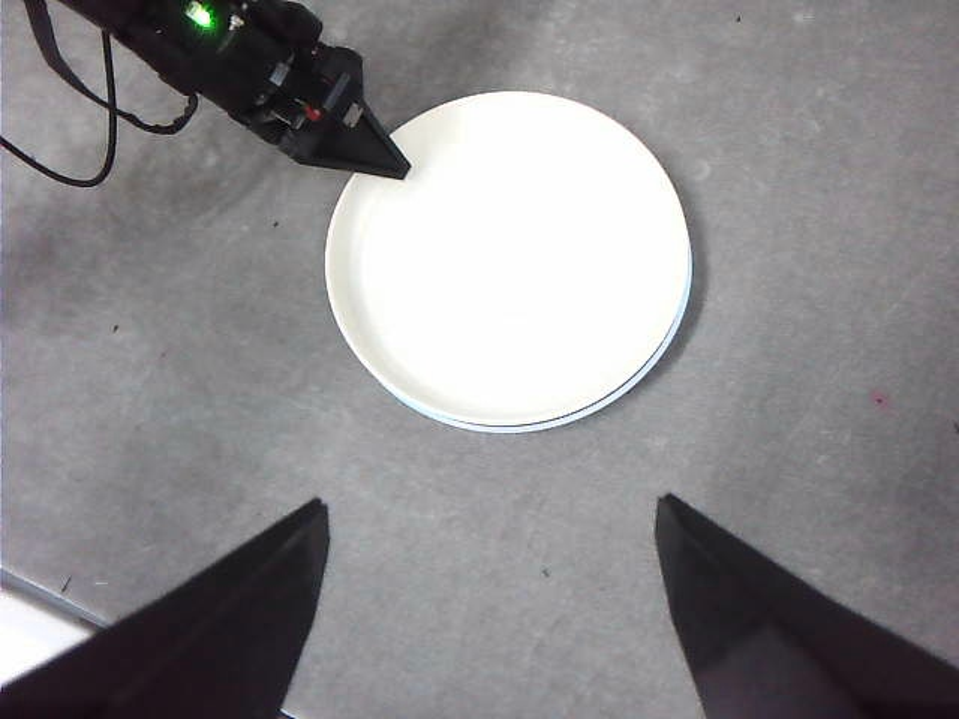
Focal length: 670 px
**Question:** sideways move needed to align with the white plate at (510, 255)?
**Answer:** right 11 mm

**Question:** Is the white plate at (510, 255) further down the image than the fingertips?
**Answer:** no

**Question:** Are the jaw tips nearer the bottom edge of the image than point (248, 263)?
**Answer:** yes

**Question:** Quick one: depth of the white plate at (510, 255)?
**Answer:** 414 mm

